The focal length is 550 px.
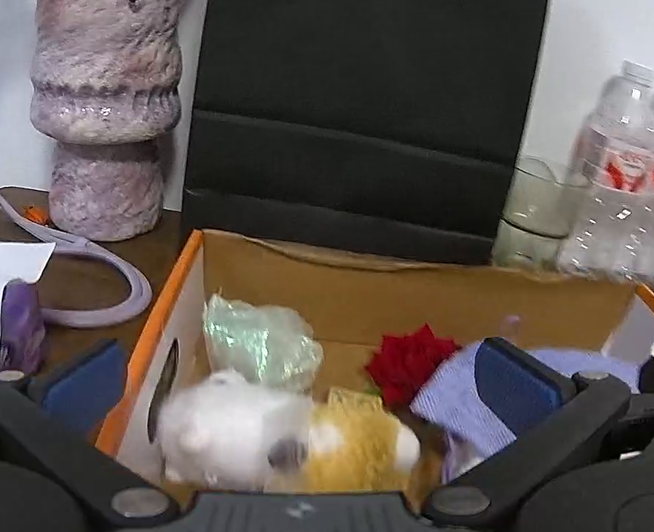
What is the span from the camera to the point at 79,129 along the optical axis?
1.257ft

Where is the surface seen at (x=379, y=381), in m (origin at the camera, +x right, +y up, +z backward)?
(0.032, -0.071, -0.328)

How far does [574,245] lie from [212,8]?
0.40m

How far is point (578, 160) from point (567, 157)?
1.6cm

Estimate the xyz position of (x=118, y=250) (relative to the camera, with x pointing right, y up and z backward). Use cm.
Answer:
(-17.8, 1.1, -44.5)

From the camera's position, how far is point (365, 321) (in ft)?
1.22

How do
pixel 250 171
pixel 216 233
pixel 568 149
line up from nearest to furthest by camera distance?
pixel 216 233 → pixel 250 171 → pixel 568 149

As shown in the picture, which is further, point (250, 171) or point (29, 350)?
point (250, 171)

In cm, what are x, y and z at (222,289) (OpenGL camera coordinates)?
(-7.0, -1.6, -36.1)

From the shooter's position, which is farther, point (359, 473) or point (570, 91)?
point (570, 91)

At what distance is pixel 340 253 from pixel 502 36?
0.20 metres

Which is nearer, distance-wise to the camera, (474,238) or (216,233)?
(216,233)

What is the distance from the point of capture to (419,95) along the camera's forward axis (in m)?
0.39

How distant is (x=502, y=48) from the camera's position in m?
0.36

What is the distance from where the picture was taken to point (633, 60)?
46.4 centimetres

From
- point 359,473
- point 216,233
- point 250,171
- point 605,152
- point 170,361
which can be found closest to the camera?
point 359,473

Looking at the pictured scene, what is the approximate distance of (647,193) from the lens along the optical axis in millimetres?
473

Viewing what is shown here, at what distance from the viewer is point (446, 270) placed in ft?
1.16

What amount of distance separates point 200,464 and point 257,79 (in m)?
0.28

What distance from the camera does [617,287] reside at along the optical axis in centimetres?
36.8

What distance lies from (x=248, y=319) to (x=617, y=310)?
277 millimetres

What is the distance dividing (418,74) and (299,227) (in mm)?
151

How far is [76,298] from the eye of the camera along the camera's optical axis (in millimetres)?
372
